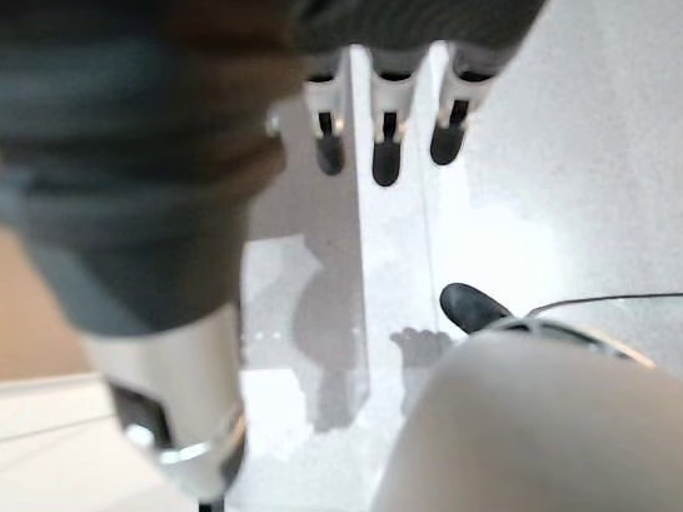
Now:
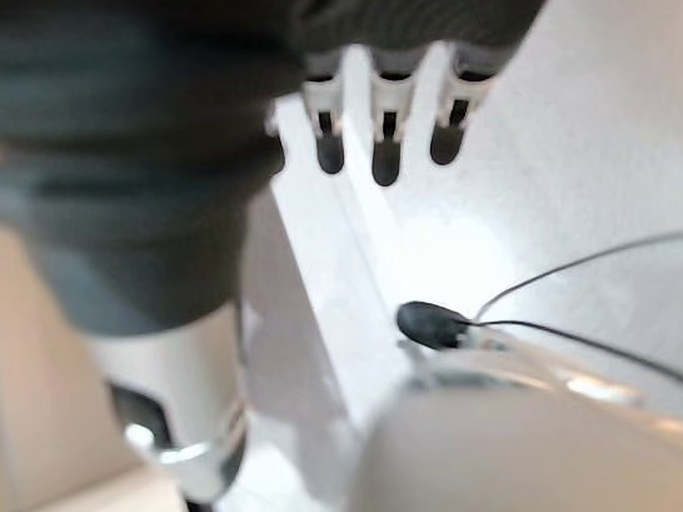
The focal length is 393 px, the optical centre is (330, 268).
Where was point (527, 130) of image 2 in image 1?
[647, 144]
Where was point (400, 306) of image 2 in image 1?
[444, 286]
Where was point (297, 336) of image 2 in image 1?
[338, 281]
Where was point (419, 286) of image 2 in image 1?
[475, 270]
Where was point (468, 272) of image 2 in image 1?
[530, 272]
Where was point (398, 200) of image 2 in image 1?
[482, 179]
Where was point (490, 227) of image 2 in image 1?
[570, 233]
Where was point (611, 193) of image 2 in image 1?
out of view
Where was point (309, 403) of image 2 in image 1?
[331, 347]
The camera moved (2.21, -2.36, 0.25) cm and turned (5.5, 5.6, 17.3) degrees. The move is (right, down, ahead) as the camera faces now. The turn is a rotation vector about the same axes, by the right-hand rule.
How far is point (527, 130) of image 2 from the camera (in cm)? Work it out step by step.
Match in image 1: (647, 144)
Lens distortion: small
Corrected for the turn = (647, 144) rotated by (-5.5, -5.6, -17.3) degrees = (540, 116)
Shift in y = 116 - 130 = -14 px
Pixels from centre = 116 - 268 = -152 px
Depth = (focal length * move down - pixels from centre * move ahead) / shift = (393 * (-2.36) - (-152) * 0.25) / (-14) = (-927.48 - (-38)) / (-14) = -889.48 / (-14) = 63.5 cm
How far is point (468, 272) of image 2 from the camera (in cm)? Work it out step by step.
Match in image 1: (530, 272)
Lens distortion: small
Corrected for the turn = (530, 272) rotated by (-5.5, -5.6, -17.3) degrees = (482, 257)
Shift in y = 257 - 272 = -15 px
Pixels from centre = 257 - 268 = -11 px
Depth = (focal length * move down - pixels from centre * move ahead) / shift = (393 * (-2.36) - (-11) * 0.25) / (-15) = (-927.48 - (-2.75)) / (-15) = -924.73 / (-15) = 61.6 cm
